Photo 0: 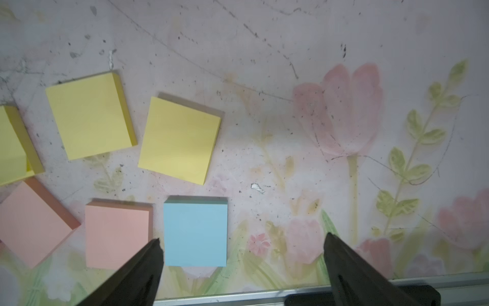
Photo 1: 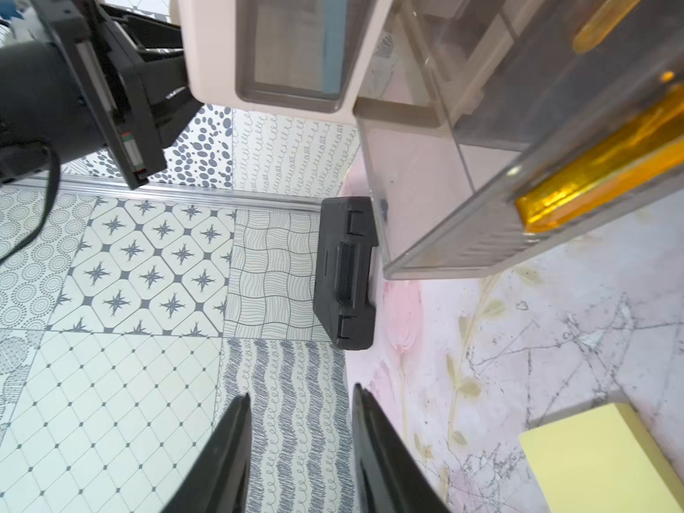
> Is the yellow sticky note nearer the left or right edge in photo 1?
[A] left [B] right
B
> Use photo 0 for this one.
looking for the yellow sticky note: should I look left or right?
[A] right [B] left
B
